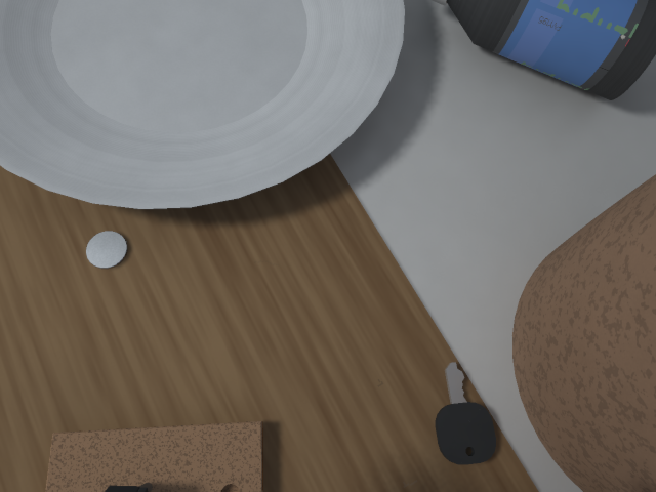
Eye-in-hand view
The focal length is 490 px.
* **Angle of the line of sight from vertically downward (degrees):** 20
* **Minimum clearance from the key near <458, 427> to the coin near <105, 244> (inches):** 6.4
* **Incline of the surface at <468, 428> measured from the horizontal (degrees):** 0
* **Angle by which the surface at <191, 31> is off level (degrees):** 0
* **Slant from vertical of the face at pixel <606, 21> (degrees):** 54
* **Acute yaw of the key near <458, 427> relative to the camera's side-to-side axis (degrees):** 84
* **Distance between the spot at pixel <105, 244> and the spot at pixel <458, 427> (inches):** 7.4
